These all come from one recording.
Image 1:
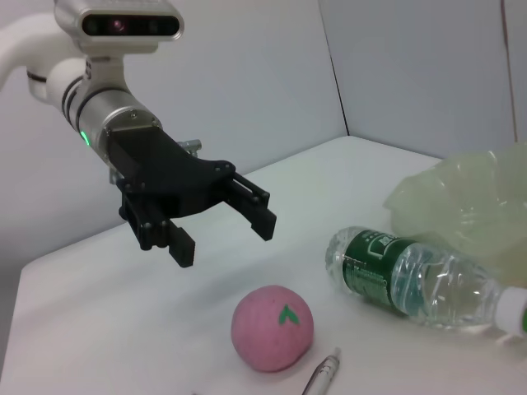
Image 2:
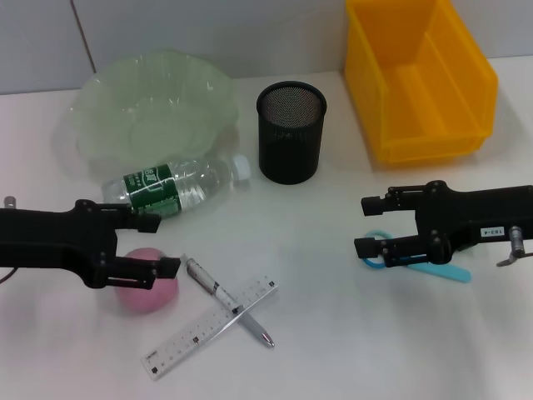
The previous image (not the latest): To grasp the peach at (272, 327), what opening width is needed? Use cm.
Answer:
6.8 cm
